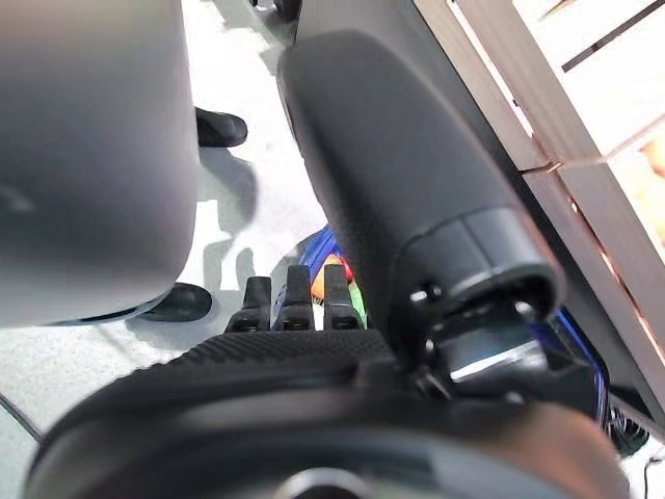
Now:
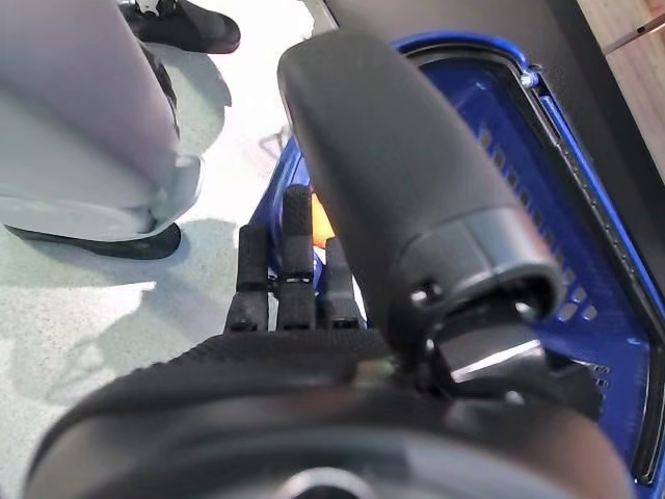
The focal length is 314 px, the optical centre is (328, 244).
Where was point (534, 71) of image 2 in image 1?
hidden
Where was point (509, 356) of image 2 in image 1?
on the gripper
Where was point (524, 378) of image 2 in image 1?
on the gripper
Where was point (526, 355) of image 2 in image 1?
on the gripper
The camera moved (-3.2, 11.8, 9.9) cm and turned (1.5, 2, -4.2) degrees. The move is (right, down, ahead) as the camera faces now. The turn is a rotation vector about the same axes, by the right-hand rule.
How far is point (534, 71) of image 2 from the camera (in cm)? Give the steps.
In image 1: hidden, so can't triangulate
Estimated depth ≈ 27.1 cm
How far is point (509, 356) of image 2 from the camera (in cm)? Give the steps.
In image 1: it moves with the camera, so can't triangulate
Estimated depth ≈ 5.2 cm
